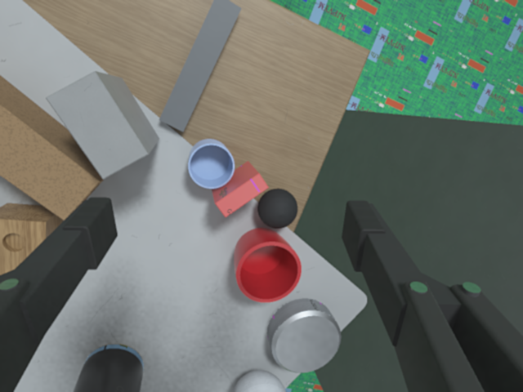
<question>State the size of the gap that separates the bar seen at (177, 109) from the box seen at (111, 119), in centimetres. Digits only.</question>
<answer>1.0</answer>
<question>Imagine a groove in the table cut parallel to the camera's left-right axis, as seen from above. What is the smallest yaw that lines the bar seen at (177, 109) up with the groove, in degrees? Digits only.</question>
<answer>62</answer>
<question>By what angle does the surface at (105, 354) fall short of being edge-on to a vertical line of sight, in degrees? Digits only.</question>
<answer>0</answer>
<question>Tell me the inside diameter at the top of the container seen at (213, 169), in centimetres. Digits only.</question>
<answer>4.0</answer>
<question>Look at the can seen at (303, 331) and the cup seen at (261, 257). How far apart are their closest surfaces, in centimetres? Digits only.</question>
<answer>4.2</answer>
